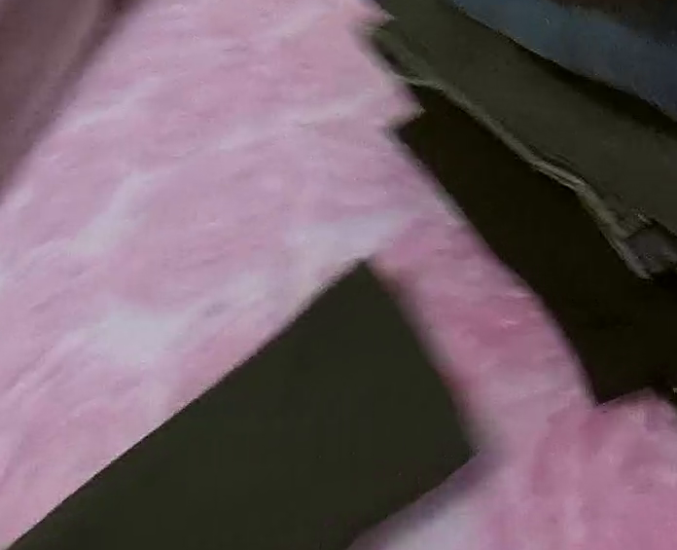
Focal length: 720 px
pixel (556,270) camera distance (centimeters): 22.4
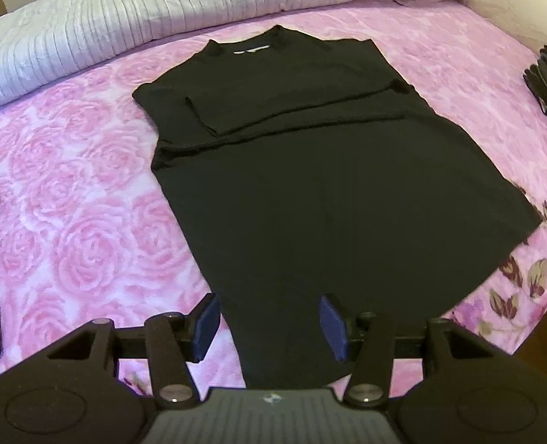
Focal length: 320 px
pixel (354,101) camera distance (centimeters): 48.7
